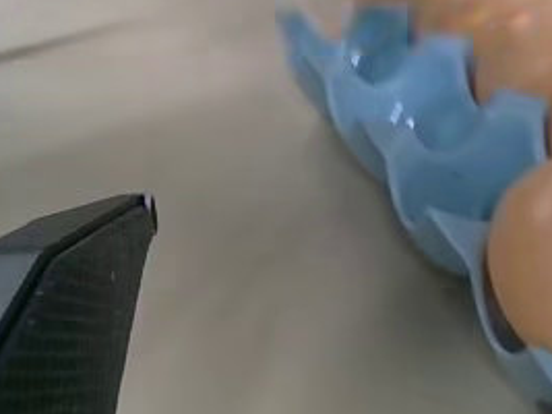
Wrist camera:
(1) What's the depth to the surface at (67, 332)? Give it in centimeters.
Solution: 8.0 cm
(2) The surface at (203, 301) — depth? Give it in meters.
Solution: 0.224 m
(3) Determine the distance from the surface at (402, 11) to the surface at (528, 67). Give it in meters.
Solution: 0.074 m
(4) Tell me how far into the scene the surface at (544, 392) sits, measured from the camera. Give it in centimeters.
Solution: 18.4 cm
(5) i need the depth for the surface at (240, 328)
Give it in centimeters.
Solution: 21.6 cm
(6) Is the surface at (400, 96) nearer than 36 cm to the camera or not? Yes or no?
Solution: yes
